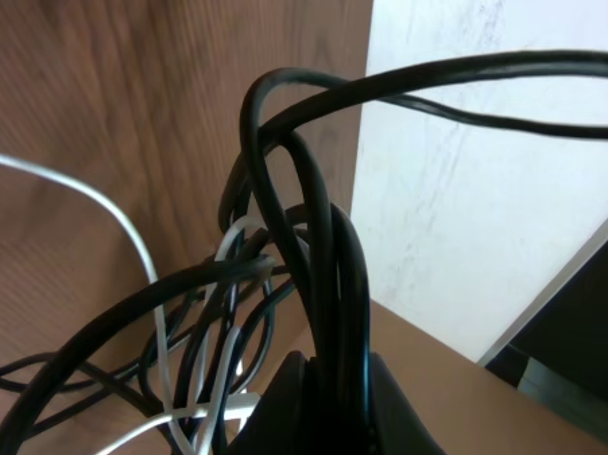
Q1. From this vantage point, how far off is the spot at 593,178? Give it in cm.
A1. 47.9 cm

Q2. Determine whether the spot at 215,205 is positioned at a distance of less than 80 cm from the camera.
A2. yes

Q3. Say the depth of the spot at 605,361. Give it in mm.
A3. 911 mm

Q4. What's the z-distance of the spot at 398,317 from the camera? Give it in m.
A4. 1.022 m

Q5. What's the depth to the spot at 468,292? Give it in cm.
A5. 78.6 cm

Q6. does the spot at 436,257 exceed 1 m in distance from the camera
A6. no

